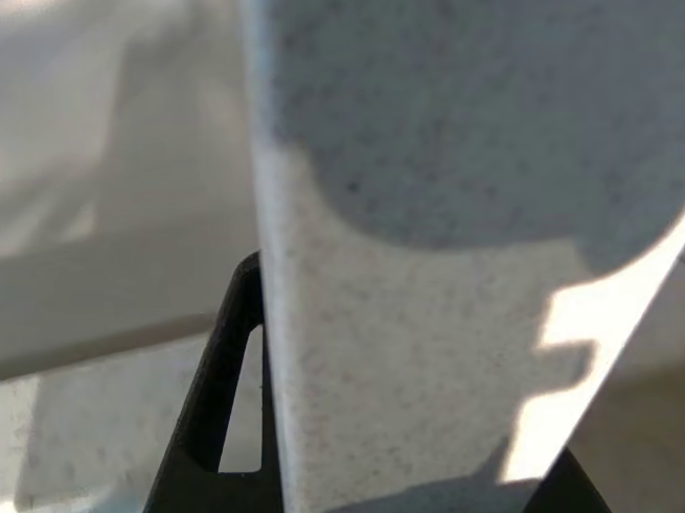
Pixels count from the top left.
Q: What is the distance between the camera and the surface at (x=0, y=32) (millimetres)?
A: about 495 millimetres
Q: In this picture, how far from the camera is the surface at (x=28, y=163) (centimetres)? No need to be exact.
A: about 30 centimetres
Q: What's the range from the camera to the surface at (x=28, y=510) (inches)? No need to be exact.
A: about 5 inches
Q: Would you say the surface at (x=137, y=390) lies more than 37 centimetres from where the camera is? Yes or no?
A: no
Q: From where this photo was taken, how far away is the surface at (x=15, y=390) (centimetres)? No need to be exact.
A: about 15 centimetres
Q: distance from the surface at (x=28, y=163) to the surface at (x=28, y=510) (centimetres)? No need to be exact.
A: about 22 centimetres
